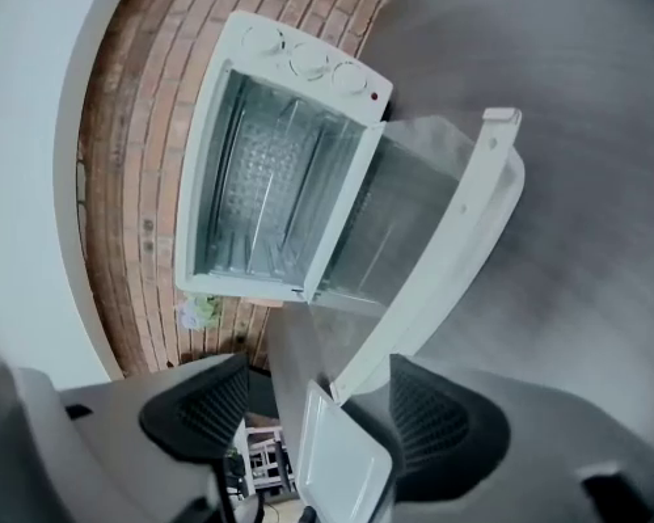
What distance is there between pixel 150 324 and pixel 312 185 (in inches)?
31.70

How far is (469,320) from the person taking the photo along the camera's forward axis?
0.153m

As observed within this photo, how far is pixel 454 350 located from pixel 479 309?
0.145 ft

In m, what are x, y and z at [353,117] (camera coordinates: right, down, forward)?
(0.041, -0.215, 0.257)

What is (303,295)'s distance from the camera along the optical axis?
0.394m

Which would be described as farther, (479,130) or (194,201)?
(194,201)

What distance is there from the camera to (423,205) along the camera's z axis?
0.217 metres

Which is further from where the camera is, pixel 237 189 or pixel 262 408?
pixel 262 408

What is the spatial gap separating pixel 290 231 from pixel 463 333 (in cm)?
48.9

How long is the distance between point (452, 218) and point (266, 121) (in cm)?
47.3

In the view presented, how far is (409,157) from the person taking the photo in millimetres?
241

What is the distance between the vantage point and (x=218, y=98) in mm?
184

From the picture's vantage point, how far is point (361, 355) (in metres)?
0.200

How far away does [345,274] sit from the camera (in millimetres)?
338

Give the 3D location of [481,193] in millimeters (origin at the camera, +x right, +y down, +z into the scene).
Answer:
(112, -48, 119)

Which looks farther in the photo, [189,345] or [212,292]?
[189,345]

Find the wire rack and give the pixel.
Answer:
(262, 190)

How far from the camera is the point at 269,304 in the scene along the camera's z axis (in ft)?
1.968
